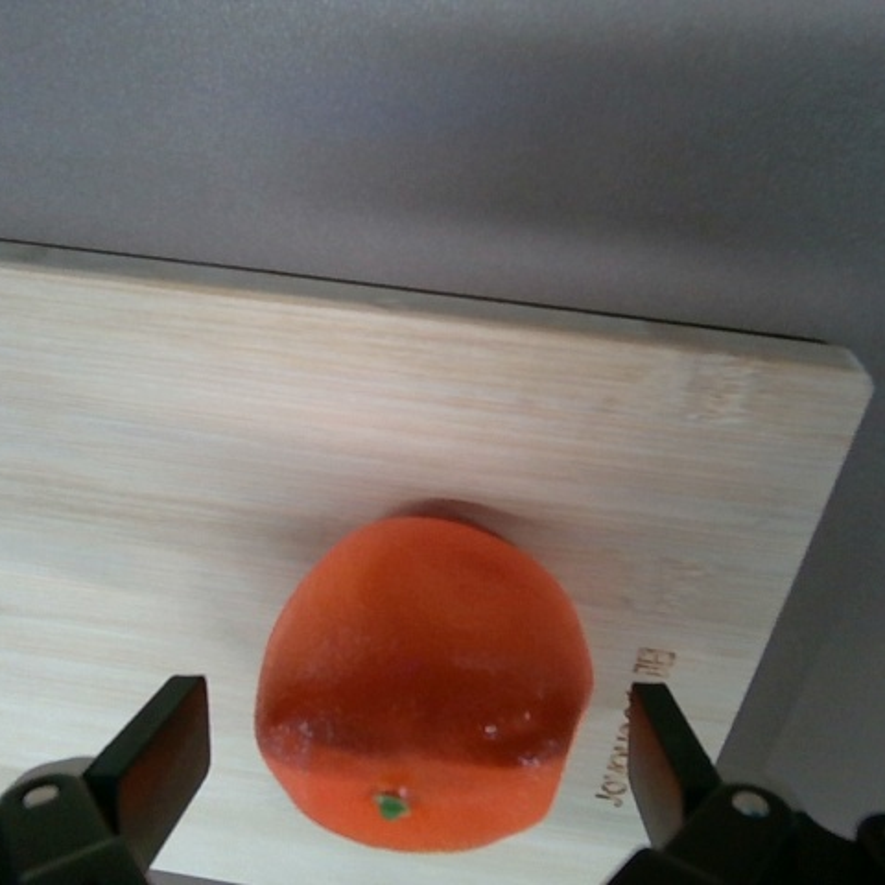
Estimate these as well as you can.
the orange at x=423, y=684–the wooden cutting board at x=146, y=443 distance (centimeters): 9.3
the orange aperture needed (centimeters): 6.7
